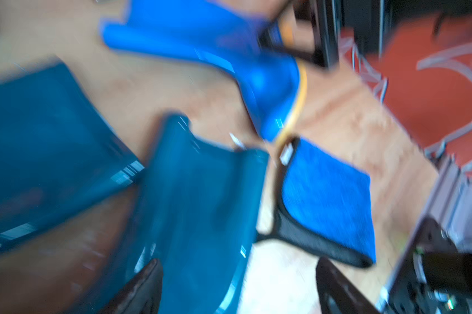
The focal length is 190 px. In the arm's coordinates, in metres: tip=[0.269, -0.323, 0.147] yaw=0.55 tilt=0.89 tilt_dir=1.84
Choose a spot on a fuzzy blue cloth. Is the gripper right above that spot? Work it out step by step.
Fuzzy blue cloth: at (328, 196)
Where the gripper would land: (199, 252)
Offset right in the picture ~ 0.182 m
Offset up in the picture ~ 0.067 m
Picture right, in the arm's axes = (cos(yaw), sin(yaw)) = (cos(0.55), sin(0.55)) = (0.853, 0.523)
Picture up, in the arm's axes = (-sin(yaw), cos(yaw)) = (-0.523, 0.853)
Move = offset right * picture right + offset up * picture up = 0.182 * (0.853, 0.523) + 0.067 * (-0.523, 0.853) = (0.120, 0.152) m
Goal = tip + move = (0.269, -0.323) + (0.120, 0.152) = (0.389, -0.171) m
Distance to move = sqrt(0.120**2 + 0.152**2) = 0.194 m
Lined up (within 0.02 m)? 0.194 >= 0.02, so no
